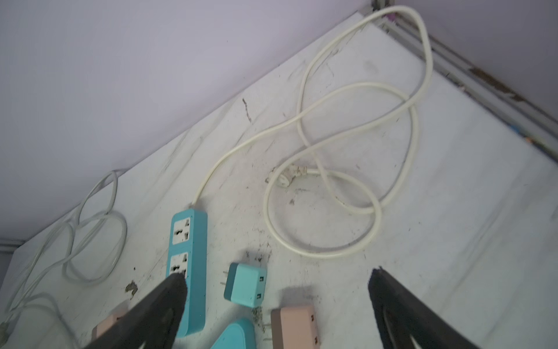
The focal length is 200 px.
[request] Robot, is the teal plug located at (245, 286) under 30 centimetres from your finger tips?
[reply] Yep
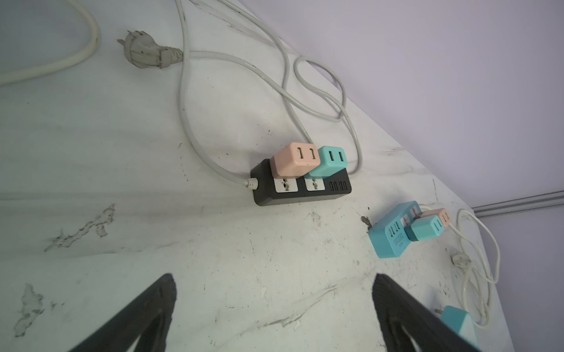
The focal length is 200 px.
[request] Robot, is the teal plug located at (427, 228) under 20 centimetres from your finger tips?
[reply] Nope
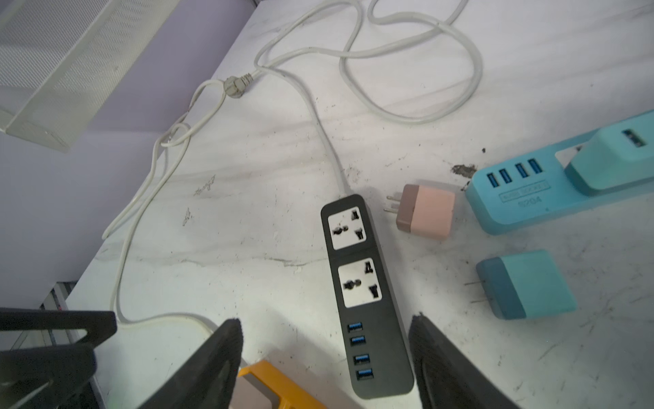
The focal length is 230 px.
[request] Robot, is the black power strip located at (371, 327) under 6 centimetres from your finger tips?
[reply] Nope
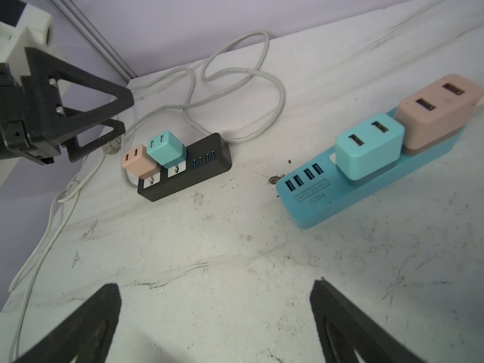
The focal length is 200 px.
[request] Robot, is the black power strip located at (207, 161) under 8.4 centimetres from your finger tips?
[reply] Nope
